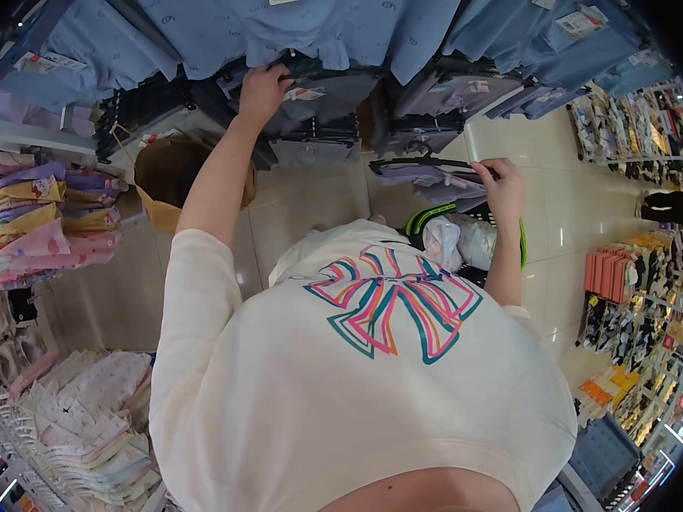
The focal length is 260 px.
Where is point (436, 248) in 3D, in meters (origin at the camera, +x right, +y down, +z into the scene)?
(0.358, -0.030, 0.939)

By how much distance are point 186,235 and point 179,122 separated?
0.349 metres

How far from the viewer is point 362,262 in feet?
1.011

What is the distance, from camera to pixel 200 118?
0.426 m

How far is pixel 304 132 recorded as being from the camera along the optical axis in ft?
2.655

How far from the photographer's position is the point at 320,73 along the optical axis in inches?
14.80

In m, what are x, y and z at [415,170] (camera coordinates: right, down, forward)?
(0.151, -0.173, 0.500)

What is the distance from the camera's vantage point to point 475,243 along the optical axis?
94.9cm

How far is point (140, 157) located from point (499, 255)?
686 mm

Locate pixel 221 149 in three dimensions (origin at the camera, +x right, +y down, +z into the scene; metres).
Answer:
(-0.148, -0.136, 0.287)

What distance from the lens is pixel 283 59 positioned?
1.089 feet

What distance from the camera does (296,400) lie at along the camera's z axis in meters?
0.148

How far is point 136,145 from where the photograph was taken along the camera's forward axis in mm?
390

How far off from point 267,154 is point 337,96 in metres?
0.571

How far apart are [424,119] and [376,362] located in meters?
0.825

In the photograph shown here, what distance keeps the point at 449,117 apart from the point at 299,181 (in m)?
0.736

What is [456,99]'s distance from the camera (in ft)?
1.807
